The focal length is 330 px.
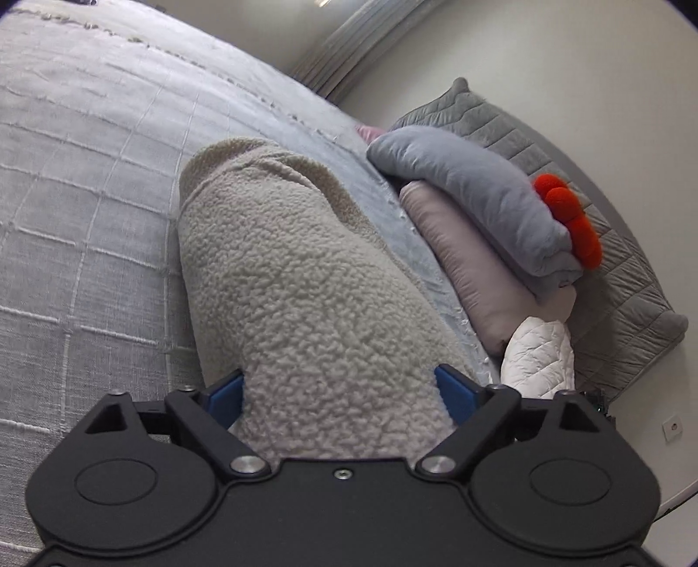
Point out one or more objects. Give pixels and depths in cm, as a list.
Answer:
- white quilted cushion [539, 362]: 54.3 cm
- cream fleece garment [297, 279]: 14.4 cm
- grey bedspread [79, 183]: 18.9 cm
- red plush toy [572, 223]: 75.7 cm

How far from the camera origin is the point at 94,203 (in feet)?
0.636

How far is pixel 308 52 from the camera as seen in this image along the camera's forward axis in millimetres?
1886

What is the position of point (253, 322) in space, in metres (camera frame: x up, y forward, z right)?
(-0.012, 0.137, -0.038)

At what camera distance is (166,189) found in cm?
26.6

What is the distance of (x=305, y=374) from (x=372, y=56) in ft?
8.725

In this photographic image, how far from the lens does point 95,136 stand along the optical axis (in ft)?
0.741

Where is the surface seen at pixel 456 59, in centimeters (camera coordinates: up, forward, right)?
(152.3, 159.3, 74.1)

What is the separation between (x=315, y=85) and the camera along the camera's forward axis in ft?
6.674

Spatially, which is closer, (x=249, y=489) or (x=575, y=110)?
(x=249, y=489)

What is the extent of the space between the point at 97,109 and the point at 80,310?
29.6cm

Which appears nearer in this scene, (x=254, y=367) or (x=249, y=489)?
(x=249, y=489)

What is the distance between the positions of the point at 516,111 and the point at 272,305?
176.9 cm

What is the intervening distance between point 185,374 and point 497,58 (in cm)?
216.3

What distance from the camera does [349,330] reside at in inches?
5.22

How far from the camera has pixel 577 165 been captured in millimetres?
1060

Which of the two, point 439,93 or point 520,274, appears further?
point 439,93

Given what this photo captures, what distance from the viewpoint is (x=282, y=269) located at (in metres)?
0.147
